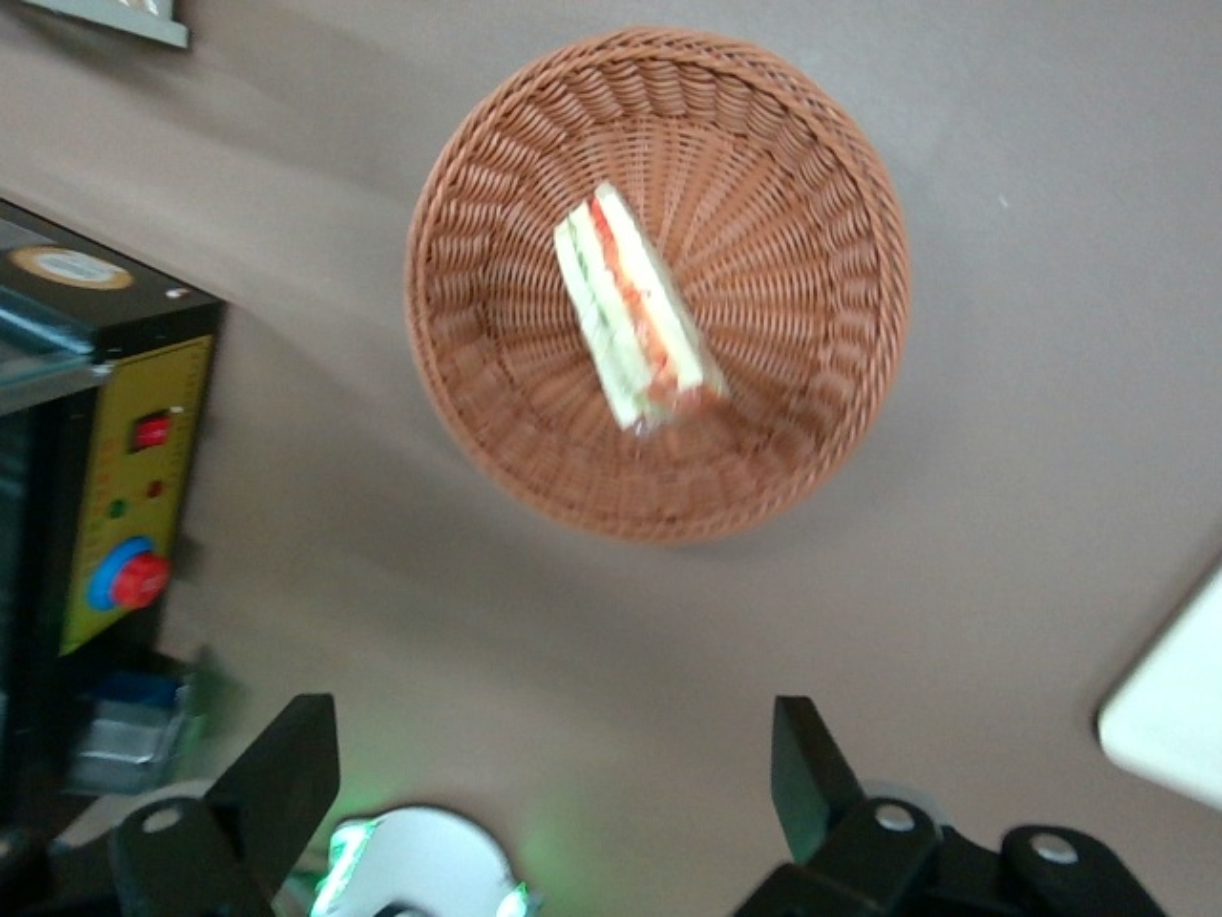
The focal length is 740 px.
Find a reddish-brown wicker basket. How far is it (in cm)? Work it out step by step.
Location: (760, 195)
Edges: (407, 285), (907, 285)
Apparent size = 907 - 407 = 500 px
True size ≈ 29.0 cm
Distance from the camera = focal length · true size / apparent size = 740 · 29.0 / 500 = 42.9 cm
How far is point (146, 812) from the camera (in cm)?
10.4
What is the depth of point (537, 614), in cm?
57.8
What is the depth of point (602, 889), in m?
0.669
